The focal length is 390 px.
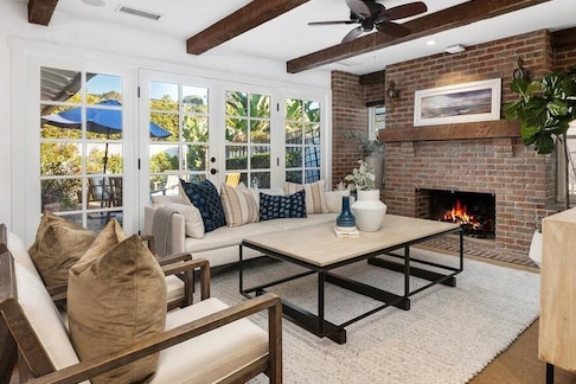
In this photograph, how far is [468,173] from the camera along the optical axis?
4.80 metres

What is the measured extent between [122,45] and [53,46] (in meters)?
0.61

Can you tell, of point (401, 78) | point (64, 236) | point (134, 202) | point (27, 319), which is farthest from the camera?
point (401, 78)

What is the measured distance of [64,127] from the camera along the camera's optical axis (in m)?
3.75

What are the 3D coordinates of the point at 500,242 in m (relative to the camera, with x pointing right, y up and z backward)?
(2.48, -0.59, -4.48)

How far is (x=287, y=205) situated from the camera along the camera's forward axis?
423cm

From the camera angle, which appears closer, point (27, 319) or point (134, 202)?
point (27, 319)

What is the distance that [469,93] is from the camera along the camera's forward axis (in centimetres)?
469

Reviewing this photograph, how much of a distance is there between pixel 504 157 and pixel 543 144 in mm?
1536

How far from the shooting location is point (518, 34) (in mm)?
4294

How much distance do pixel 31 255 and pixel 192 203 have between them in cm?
189

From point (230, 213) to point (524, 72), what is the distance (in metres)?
3.46

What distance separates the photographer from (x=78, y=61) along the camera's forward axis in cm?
379

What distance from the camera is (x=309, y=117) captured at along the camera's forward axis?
19.1ft

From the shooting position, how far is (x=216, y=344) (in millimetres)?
1424

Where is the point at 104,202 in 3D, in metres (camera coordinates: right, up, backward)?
(-1.83, -0.11, -3.98)

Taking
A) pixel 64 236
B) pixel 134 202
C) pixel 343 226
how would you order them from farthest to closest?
pixel 134 202 → pixel 343 226 → pixel 64 236

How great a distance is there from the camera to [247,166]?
5.07m

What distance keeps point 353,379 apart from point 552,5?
3.64 meters

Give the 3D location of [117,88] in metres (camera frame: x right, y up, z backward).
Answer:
(-1.70, 1.03, -4.04)

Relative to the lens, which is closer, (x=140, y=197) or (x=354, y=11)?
(x=354, y=11)

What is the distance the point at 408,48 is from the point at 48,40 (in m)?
3.77

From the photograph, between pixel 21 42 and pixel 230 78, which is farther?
pixel 230 78
